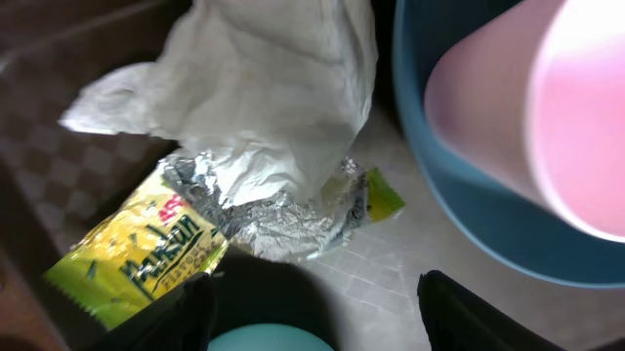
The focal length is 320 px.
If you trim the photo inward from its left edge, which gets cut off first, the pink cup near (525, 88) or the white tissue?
The white tissue.
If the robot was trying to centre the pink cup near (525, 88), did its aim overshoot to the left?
Yes.
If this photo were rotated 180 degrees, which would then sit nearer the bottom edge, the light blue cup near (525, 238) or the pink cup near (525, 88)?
The pink cup.
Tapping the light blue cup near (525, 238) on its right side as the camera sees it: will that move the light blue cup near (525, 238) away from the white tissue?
No.
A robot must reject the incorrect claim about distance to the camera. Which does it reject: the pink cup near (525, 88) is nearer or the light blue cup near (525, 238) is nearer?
The light blue cup is nearer.
